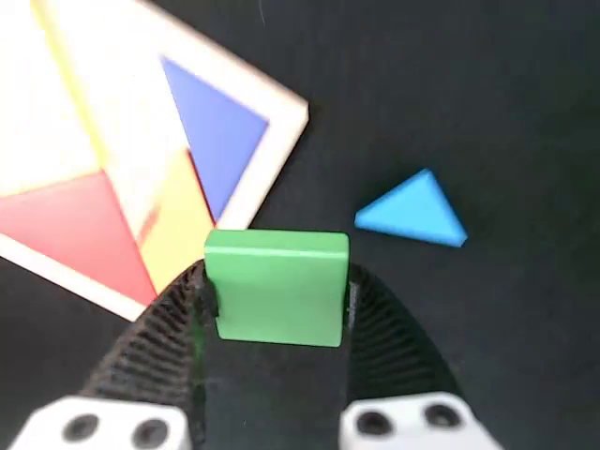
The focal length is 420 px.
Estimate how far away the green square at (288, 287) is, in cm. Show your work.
Real size ≈ 3.7 cm
Opposite edges: (215, 285), (344, 290)
Size in the image = √((344 - 215)² + (290 - 285)²) = 129 px
Depth = focal length × real size / size in the image = 420 × 3.7 / 129 = 12.0 cm
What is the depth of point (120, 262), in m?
0.182
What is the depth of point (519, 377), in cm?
21.0
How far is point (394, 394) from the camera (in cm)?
8.2
